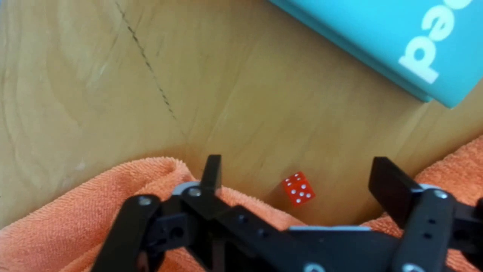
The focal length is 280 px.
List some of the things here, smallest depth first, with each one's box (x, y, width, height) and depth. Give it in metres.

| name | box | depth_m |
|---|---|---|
| teal box | [270, 0, 213, 108] | 0.151 |
| orange towel | [0, 137, 483, 135] | 0.181 |
| red dice | [282, 172, 33, 34] | 0.194 |

